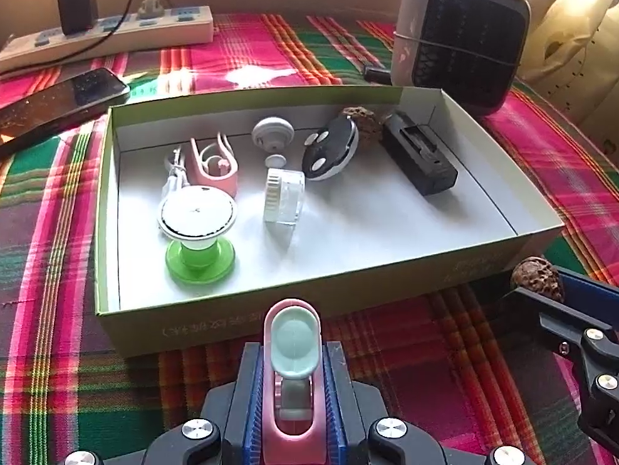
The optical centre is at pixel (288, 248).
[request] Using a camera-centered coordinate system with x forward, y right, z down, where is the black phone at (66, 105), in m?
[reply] (0.249, -0.176, -0.117)
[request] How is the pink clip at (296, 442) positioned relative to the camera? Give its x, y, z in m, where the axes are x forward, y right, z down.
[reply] (0.094, 0.002, 0.049)
